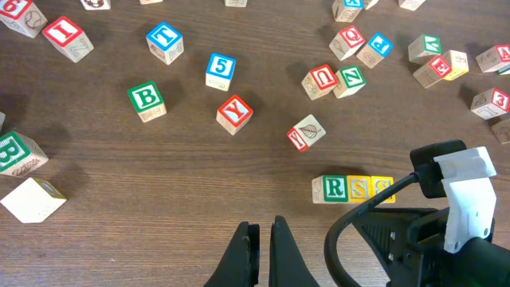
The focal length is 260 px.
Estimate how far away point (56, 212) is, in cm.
26.3
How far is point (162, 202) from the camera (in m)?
0.284
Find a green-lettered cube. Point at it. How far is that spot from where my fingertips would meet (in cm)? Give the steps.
Where the fingertips would meet: at (252, 235), depth ≈ 9.5 cm
Green-lettered cube: at (146, 98), depth ≈ 28.1 cm
Ahead = object depth - fingertip depth = 28.1 - 9.5 = 18.6 cm
Right of the fingertips ≈ -11.8 cm
Down from the fingertips ≈ -8.3 cm
Total distance = √(ahead² + right² + down²) = √(18.6² + (-11.8)² + (-8.3)²) = 23.5 cm
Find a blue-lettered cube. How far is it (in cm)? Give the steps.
Position in the image: (165, 42)
Opposite edges: (154, 54), (177, 31)
Span in the image = √((177 - 154)² + (54 - 31)²) = 33 px
Actual span ≈ 4.1 cm
Depth = focal length × actual span / span in the image = 260 × 4.1 / 33 = 32.3 cm
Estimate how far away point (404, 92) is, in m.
0.389
